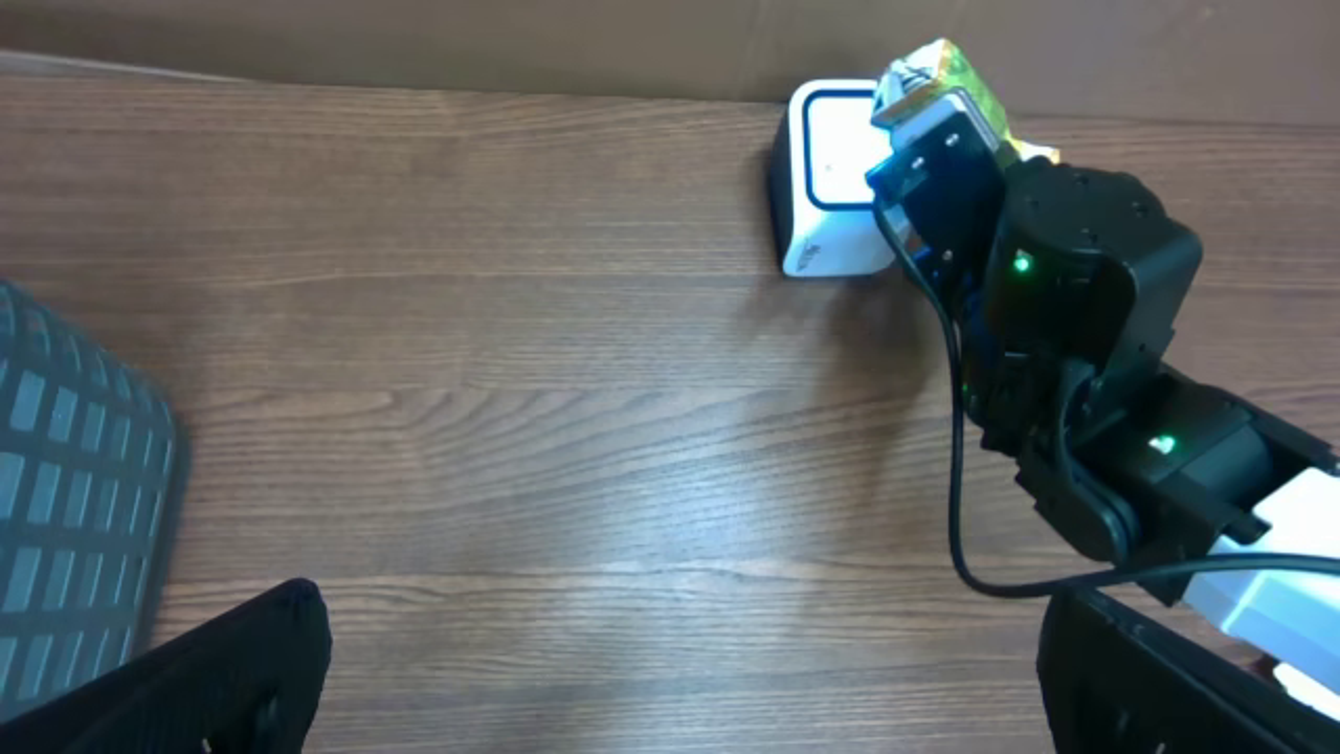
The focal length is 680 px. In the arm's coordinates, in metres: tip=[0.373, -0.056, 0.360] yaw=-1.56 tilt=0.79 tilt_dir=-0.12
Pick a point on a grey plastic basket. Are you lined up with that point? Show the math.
Grey plastic basket: at (95, 453)
Spot straight below the gripper: (594, 609)
Error right in the picture ≈ -0.252 m
Error up in the picture ≈ 0.070 m
Picture right, in the arm's axes = (cos(yaw), sin(yaw)) = (cos(-1.56), sin(-1.56)) = (0.011, -1.000)
Picture up, in the arm's axes = (-sin(yaw), cos(yaw)) = (1.000, 0.011)
Move = error right · picture right + error up · picture up = -0.252 · (0.011, -1.000) + 0.070 · (1.000, 0.011) = (0.067, 0.253) m
Goal = tip + move = (0.373, -0.056) + (0.067, 0.253) = (0.440, 0.197) m
Distance to move = √(0.067² + 0.253²) = 0.262 m
Lined up (within 0.02 m)? 0.262 ≥ 0.02, so no
